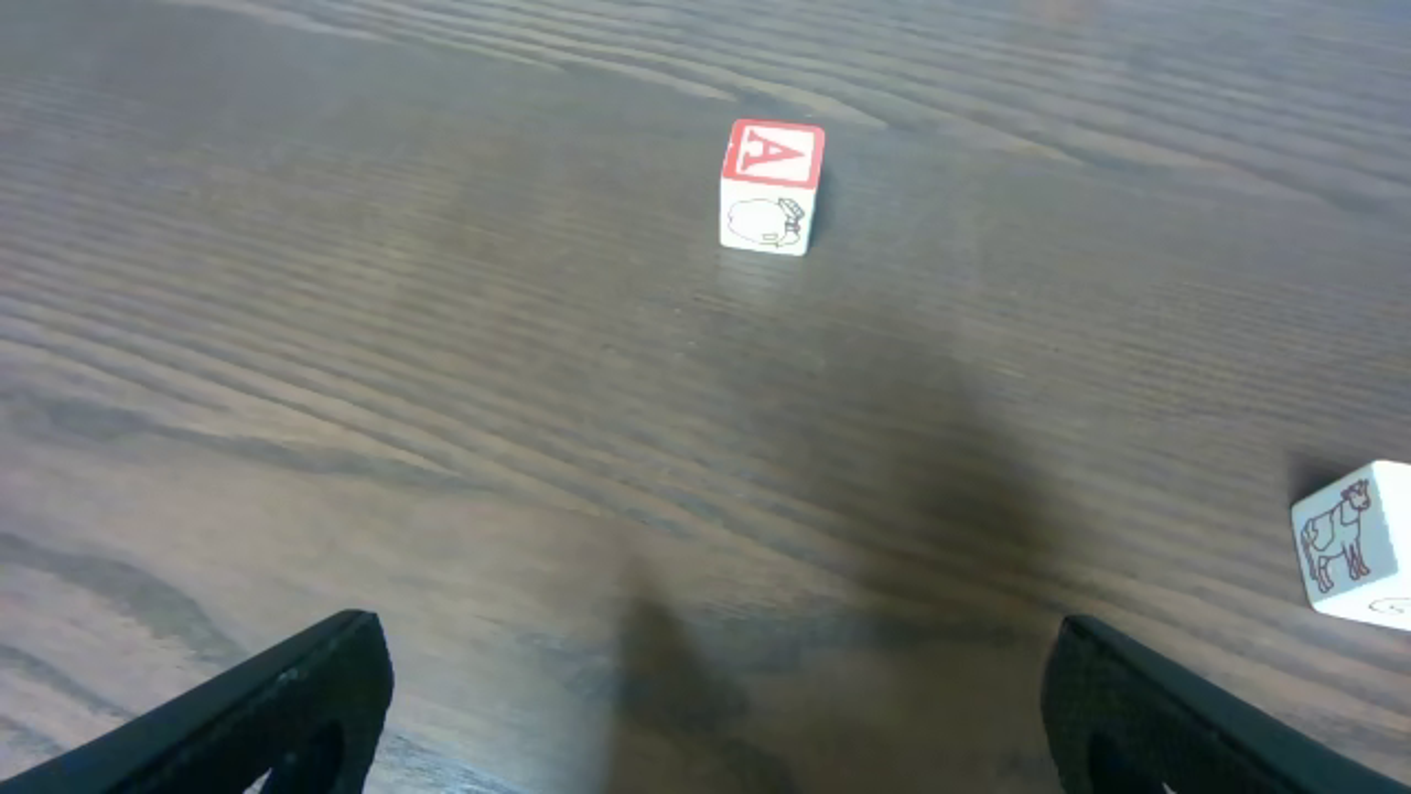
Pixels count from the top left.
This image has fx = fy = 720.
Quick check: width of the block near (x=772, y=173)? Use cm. around 3.0 cm
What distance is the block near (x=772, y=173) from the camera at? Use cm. around 22.4 cm
